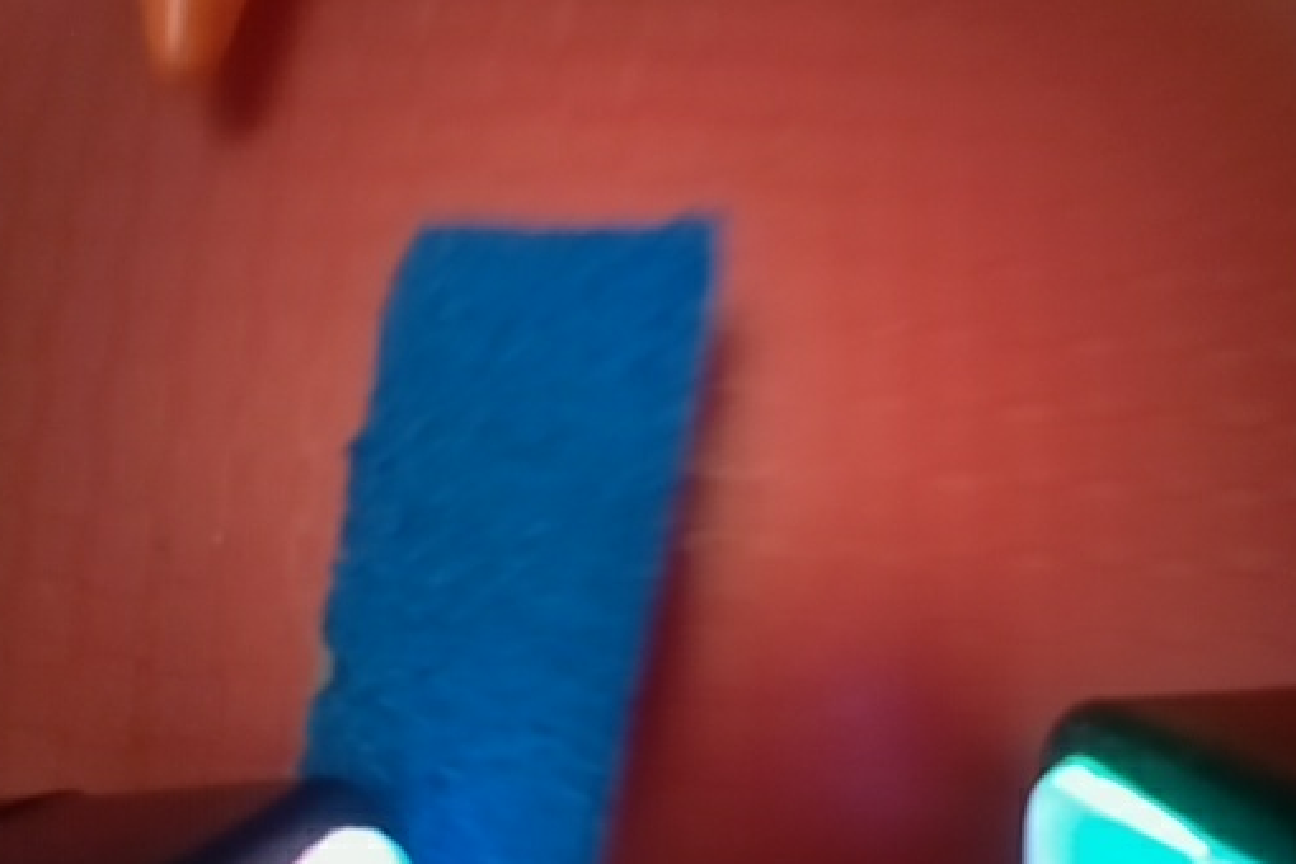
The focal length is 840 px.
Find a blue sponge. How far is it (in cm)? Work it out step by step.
Location: (517, 453)
Edges: (340, 564), (649, 624)
Apparent size = sqrt((649 - 340)**2 + (624 - 564)**2) = 315 px
Real size ~ 3.4 cm
Depth = focal length * real size / apparent size = 840 * 3.4 / 315 = 9.1 cm
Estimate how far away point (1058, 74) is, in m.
0.098
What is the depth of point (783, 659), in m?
0.090
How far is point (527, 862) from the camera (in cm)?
8.5
